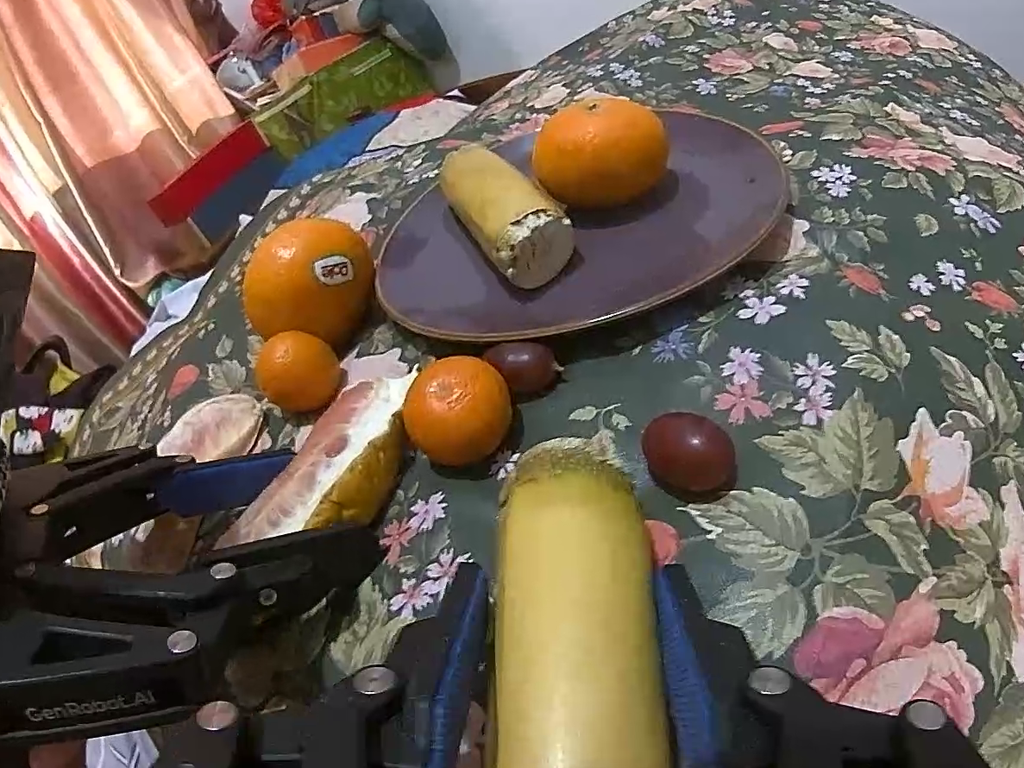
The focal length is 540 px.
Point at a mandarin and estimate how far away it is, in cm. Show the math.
Location: (459, 411)
Edge pixels: (421, 450), (496, 370)
Size in the image = √((496 − 421)² + (450 − 370)²) = 110 px
Real size ≈ 3.3 cm
Depth = focal length × real size / size in the image = 540 × 3.3 / 110 = 16.2 cm
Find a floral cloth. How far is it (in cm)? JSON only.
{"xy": [991, 504], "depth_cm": 12.0}
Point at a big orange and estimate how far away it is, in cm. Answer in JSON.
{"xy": [310, 274], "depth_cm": 19.9}
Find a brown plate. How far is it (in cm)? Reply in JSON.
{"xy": [718, 200], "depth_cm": 21.2}
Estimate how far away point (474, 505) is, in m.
0.156
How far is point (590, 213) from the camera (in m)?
0.234
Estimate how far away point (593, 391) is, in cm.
17.0
